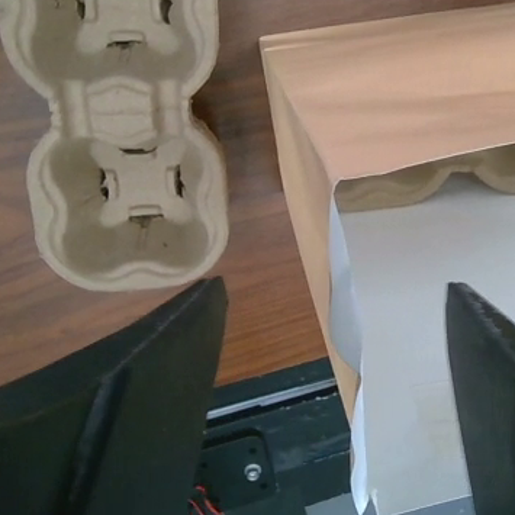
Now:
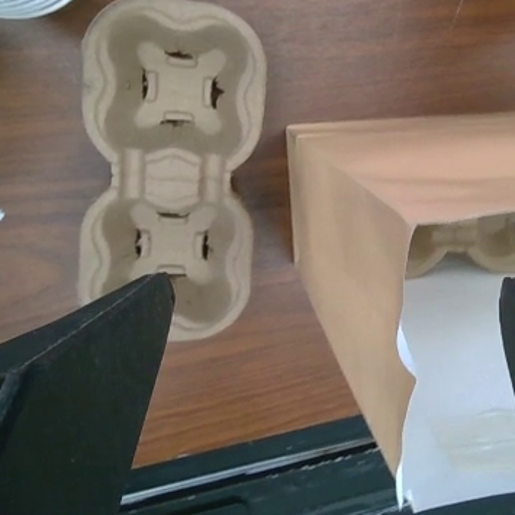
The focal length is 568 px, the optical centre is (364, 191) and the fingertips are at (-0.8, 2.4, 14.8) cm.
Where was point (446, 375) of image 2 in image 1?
[437, 328]
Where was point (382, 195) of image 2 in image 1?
[318, 134]
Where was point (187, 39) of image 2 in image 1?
out of view
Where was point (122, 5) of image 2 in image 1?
out of view
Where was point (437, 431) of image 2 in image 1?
[420, 400]
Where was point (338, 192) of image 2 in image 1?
[293, 122]
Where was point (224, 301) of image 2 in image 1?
[202, 242]
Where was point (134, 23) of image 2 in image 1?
out of view
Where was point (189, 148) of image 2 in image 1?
[136, 75]
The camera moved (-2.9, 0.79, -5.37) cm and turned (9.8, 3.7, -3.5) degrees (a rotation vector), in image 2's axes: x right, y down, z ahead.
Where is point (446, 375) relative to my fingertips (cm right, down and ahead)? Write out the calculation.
Same point in image 1: (437, 328)
Lens distortion: small
Without the rotation = (437, 328) rotated by (-9.8, -3.7, 3.5) degrees = (391, 439)
Parallax in y = 439 - 375 = 64 px
Pixels from centre = 439 - 191 = 248 px
Depth = (focal length * move down - pixels from centre * move ahead) / parallax = (568 * 0.79 - 248 * (-5.37)) / 64 = (448.72 - (-1331.76)) / 64 = 1780.48 / 64 = 27.8 cm
Right of the camera = (x - centre x) * depth / focal length = (446 - 364) * 27.8 / 568 = 4.0 cm
Down from the camera = (y - centre y) * depth / focal length = (375 - 191) * 27.8 / 568 = 9.0 cm
From the fingertips = (right, down, depth) - fingertips = (4.0, 9.0, 27.8) - (-0.8, 2.4, 14.8) = (4.8, 6.6, 13.0) cm
Would closing now pinch that exact spot? no
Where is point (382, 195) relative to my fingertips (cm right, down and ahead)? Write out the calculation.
Same point in image 1: (318, 134)
Lens distortion: small
Without the rotation = (318, 134) rotated by (-9.8, -3.7, 3.5) degrees = (282, 227)
Parallax in x = 282 - 382 = -100 px
Pixels from centre = 282 - 364 = -82 px
Depth = (focal length * move right - pixels from centre * move ahead) / parallax = (568 * (-2.9) - (-82) * (-5.37)) / (-100) = (-1647.2 - 440.34) / (-100) = -2087.54 / (-100) = 20.9 cm
Right of the camera = (x - centre x) * depth / focal length = (382 - 364) * 20.9 / 568 = 0.7 cm
Down from the camera = (y - centre y) * depth / focal length = (195 - 191) * 20.9 / 568 = 0.1 cm
From the fingertips = (right, down, depth) - fingertips = (0.7, 0.1, 20.9) - (-0.8, 2.4, 14.8) = (1.5, -2.3, 6.1) cm
Would closing now pinch that exact spot? no
